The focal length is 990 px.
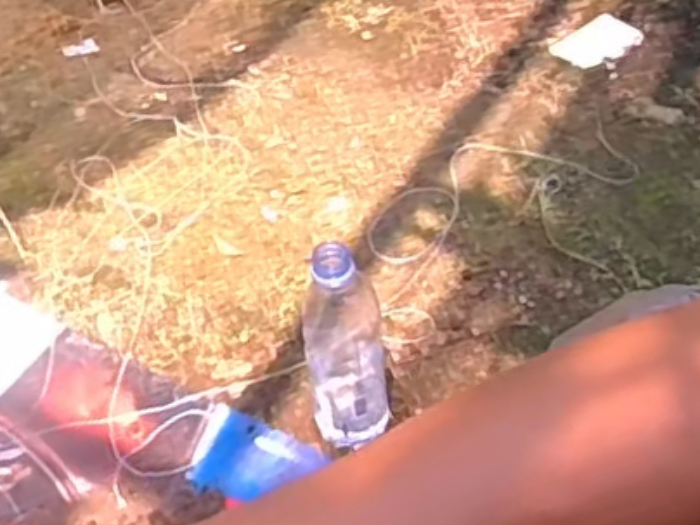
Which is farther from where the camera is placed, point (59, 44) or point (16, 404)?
point (59, 44)

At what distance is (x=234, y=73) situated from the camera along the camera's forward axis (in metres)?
1.36

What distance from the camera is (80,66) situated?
4.550ft

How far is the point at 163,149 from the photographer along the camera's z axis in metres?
1.22

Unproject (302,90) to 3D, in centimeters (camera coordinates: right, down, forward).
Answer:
(-6.4, -23.3, 132.1)

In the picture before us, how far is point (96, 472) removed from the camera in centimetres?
89.0

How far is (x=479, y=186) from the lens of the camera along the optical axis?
1.15m

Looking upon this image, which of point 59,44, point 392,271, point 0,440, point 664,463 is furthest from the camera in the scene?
point 59,44

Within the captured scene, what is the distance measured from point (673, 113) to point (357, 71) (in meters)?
0.42

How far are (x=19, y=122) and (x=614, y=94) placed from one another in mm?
788

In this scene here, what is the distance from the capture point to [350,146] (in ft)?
3.99

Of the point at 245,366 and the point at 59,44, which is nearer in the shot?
the point at 245,366

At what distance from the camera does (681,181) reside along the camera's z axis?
3.802ft

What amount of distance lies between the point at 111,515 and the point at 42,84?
2.339 feet

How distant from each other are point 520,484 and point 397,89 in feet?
3.46

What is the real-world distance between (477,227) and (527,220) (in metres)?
0.06

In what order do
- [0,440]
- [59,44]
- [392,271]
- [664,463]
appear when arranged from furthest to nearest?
[59,44] > [392,271] > [0,440] > [664,463]

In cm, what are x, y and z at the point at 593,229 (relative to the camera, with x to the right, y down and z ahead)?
(26.8, -3.7, 108.5)

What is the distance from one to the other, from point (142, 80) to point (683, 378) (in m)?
1.14

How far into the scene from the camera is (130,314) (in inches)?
39.92

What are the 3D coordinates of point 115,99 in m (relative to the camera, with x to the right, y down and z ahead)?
(-0.315, -0.220, 1.309)

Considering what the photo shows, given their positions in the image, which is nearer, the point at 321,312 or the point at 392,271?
the point at 321,312

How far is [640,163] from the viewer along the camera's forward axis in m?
1.18
